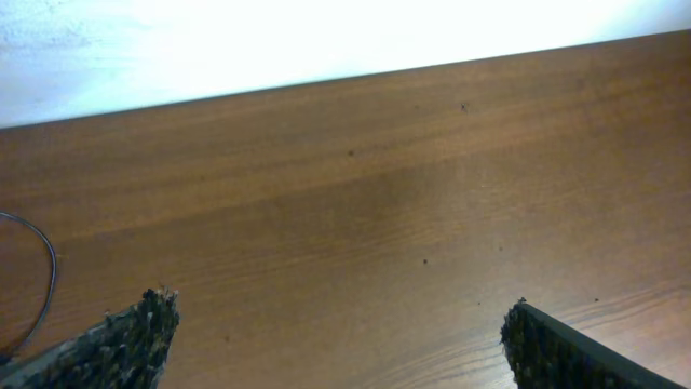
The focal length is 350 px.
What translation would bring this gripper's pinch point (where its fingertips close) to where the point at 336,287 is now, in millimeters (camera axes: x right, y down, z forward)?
(-11, 77, 324)

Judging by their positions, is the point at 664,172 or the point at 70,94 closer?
the point at 70,94

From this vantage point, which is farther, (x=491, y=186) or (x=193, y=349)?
(x=491, y=186)

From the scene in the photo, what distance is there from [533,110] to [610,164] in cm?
14.5

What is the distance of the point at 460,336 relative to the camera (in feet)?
1.401

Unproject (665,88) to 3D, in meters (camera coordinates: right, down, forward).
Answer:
(0.556, -0.186, 0.604)

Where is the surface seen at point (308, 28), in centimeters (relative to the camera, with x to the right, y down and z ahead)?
(-4.3, -18.7, 39.3)

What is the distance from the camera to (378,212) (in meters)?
0.455

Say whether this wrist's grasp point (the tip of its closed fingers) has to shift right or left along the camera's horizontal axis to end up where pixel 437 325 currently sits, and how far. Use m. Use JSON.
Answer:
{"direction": "right", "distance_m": 0.113}

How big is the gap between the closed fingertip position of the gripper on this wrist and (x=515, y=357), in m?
0.049

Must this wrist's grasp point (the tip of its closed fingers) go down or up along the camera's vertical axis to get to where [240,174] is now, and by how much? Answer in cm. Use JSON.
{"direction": "up", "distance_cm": 5.9}

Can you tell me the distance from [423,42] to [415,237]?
0.863ft

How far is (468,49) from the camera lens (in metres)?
0.519

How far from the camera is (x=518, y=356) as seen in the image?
94mm

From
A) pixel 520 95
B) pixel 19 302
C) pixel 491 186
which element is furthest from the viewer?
pixel 520 95

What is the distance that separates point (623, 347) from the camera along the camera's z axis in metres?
0.457

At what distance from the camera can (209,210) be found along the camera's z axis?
42.1 cm

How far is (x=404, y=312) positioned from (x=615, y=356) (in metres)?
0.375

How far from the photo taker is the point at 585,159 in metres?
0.533

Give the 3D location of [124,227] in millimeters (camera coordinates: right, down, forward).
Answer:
(-255, 37, 400)

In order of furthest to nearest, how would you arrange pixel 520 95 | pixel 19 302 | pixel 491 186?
pixel 520 95, pixel 491 186, pixel 19 302

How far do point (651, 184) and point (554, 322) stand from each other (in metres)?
0.629

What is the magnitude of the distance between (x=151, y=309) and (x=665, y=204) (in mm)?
702

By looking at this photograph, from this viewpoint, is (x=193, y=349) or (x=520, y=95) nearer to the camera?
(x=193, y=349)

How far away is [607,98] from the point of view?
575 millimetres

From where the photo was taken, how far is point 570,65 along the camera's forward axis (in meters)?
0.583

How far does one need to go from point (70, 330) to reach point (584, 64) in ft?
2.672
